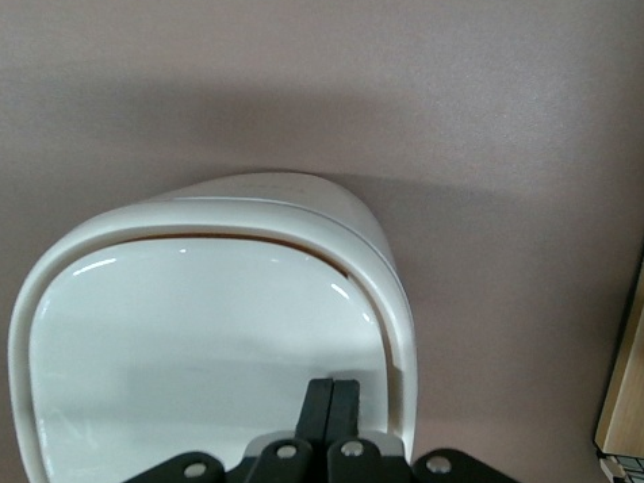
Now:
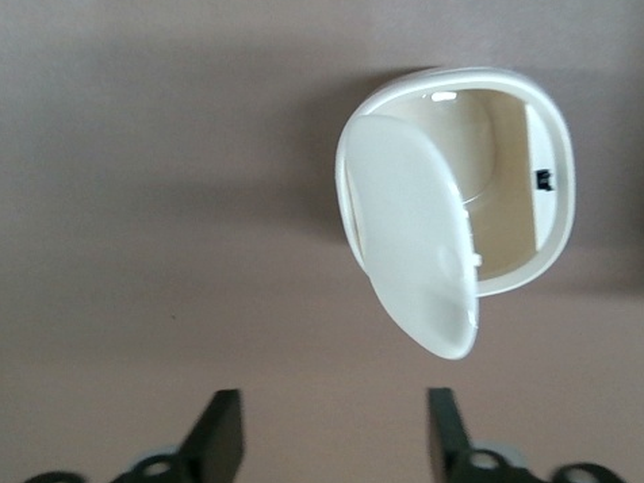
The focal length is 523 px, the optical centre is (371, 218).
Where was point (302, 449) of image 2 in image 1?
out of view
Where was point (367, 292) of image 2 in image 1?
hidden
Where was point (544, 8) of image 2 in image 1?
[436, 103]
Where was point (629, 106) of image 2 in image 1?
[551, 242]
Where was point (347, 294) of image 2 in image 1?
hidden
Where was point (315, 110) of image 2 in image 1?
hidden
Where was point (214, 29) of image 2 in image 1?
out of view
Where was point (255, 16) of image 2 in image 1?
[33, 78]
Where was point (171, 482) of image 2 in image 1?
on the gripper
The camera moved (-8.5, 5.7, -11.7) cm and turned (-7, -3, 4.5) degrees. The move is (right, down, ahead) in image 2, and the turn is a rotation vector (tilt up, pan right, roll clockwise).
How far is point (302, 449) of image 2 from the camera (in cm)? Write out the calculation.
In image 1: out of view, so can't triangulate
Estimated depth ≈ 51.9 cm
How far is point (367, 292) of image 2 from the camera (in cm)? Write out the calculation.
In image 1: hidden, so can't triangulate
Estimated depth ≈ 46.2 cm
